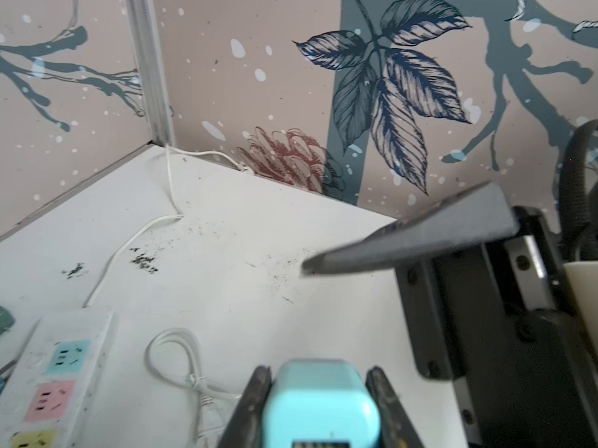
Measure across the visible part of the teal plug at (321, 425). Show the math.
Physical size ~ 2.5 cm
Edges: (262, 425), (379, 425)
Size in the image = 379 - 262 = 117 px
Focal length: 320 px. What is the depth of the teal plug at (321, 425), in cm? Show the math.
Distance = focal length * physical size / size in the image = 320 * 2.5 / 117 = 6.8 cm
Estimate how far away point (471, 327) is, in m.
0.138
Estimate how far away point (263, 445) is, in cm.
6.9
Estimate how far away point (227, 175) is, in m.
0.696
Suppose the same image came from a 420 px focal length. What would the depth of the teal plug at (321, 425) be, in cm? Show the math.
Distance = focal length * physical size / size in the image = 420 * 2.5 / 117 = 9.0 cm
